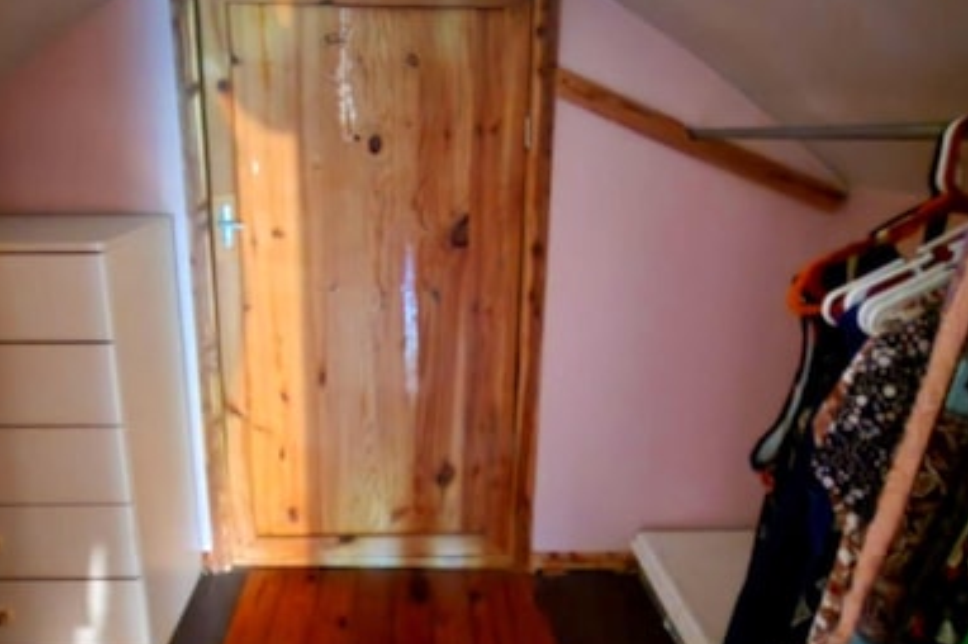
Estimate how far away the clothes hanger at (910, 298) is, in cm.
76.1
